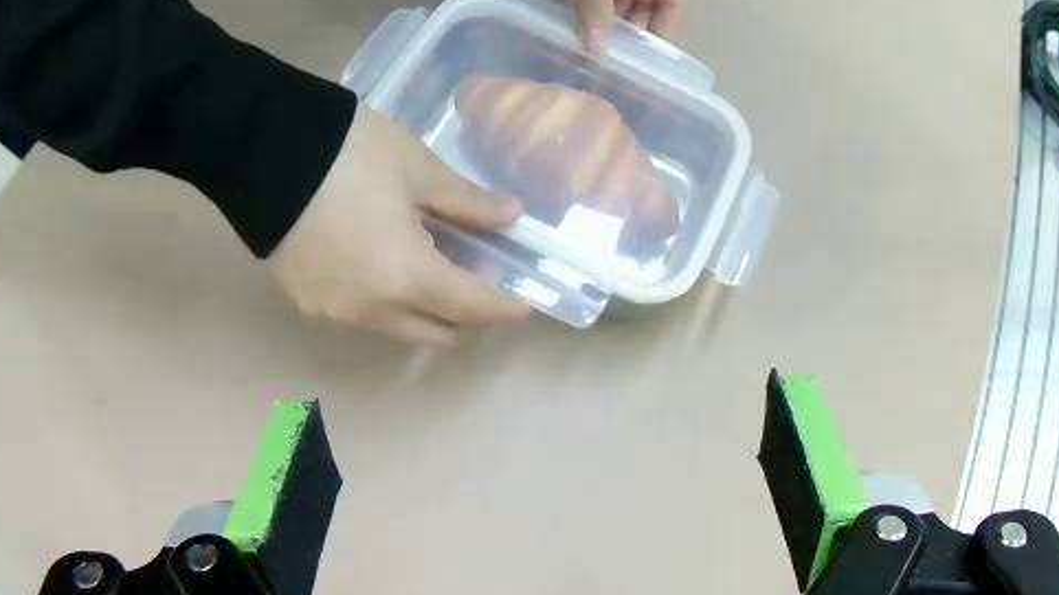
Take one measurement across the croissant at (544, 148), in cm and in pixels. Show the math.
Real size ≈ 12.2 cm
Opposite edges: (462, 120), (666, 190)
Size in the image = √((666 - 462)² + (190 - 120)²) = 216 px
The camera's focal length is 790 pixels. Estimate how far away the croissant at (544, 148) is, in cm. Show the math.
Depth = focal length · real size / size in the image = 790 · 12.2 / 216 = 44.6 cm
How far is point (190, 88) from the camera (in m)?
0.294
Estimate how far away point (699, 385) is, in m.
0.426
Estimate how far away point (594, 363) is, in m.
0.424
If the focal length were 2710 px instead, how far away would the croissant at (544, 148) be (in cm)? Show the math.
Depth = focal length · real size / size in the image = 2710 · 12.2 / 216 = 153.1 cm
